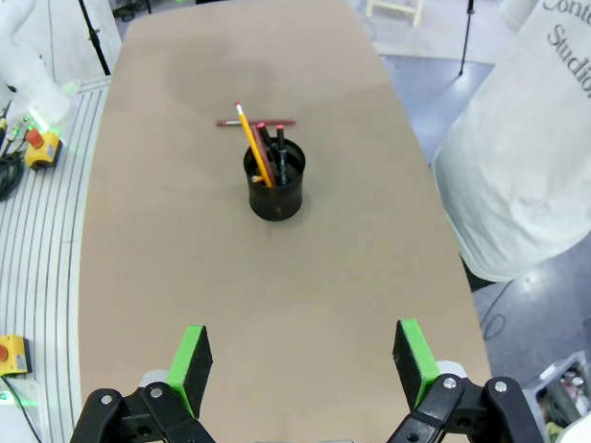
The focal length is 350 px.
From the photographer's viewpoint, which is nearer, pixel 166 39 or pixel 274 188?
pixel 274 188

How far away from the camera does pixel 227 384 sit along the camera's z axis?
0.420 m

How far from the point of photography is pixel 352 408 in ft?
1.346

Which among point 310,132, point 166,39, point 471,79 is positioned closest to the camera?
point 310,132

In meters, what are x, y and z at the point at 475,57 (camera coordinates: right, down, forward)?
(1.426, -1.320, 2.312)

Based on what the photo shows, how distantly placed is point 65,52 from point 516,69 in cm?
184.4

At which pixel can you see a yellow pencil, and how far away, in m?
(253,146), 0.440 m

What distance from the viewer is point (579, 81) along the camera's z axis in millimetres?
317

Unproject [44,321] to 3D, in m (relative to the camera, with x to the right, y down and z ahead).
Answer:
(-0.511, 0.200, 0.560)

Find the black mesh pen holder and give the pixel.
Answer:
[274,192]

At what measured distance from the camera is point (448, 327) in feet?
1.511

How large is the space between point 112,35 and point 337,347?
2.109m

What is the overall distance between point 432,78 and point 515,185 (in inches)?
78.51

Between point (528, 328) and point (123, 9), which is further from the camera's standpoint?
point (123, 9)

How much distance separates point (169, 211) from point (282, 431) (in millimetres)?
366

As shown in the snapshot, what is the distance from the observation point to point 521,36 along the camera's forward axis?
16.21 inches

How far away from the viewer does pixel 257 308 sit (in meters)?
0.468

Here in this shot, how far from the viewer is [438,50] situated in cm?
229.9

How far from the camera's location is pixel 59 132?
2.486 feet
